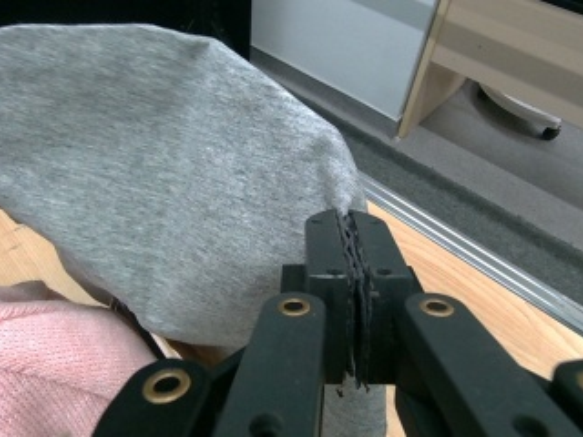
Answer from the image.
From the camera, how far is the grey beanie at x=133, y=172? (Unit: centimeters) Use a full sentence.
The estimated depth of the grey beanie at x=133, y=172 from the camera is 13.8 cm.
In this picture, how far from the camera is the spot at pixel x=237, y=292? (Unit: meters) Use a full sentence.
The range from the camera to the spot at pixel x=237, y=292 is 0.141 m.
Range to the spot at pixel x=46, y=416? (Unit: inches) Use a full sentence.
The spot at pixel x=46, y=416 appears at a camera distance of 5.3 in.
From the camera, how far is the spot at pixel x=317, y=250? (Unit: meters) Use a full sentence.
The z-distance from the camera to the spot at pixel x=317, y=250 is 0.089 m.
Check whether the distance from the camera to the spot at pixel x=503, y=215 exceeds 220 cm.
No
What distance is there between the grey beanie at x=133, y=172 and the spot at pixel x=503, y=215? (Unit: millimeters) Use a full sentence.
Taking depth into account, the grey beanie at x=133, y=172 and the spot at pixel x=503, y=215 are 1360 mm apart.
